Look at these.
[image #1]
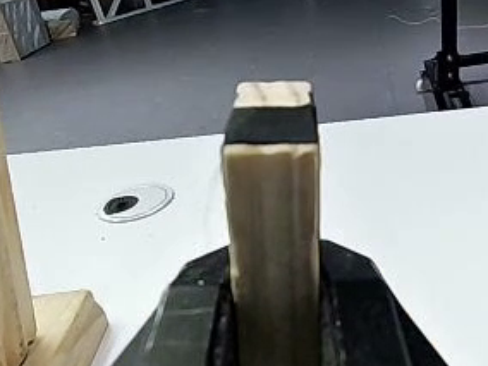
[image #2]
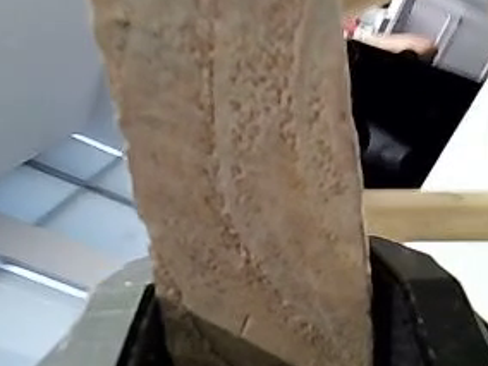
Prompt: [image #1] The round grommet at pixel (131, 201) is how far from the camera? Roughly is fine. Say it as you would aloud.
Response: Forty-two centimetres

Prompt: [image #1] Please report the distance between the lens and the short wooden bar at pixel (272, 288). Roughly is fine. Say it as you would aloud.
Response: Seven centimetres

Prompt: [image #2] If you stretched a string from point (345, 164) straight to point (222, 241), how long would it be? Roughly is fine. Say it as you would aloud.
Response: Two centimetres

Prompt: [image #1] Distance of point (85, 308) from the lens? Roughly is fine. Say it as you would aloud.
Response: Twenty-six centimetres

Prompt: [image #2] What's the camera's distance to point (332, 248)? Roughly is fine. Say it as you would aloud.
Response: Seven centimetres

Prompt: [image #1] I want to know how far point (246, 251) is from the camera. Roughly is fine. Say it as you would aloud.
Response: Seven centimetres

